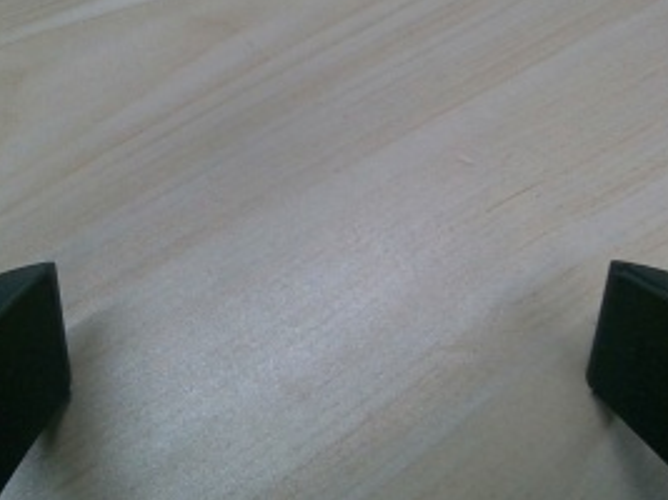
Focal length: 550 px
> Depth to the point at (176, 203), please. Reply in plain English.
About 0.147 m from the camera.
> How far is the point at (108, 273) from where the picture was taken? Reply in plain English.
0.136 m.
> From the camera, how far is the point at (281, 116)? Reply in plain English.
Roughly 0.163 m.
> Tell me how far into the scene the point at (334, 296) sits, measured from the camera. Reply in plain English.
Its depth is about 0.139 m.
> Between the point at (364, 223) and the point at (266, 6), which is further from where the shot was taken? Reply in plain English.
The point at (266, 6) is further away.
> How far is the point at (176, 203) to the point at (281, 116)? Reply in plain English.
The distance is about 0.042 m.
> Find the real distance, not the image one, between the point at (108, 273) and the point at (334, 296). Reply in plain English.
It comes to 0.059 m.
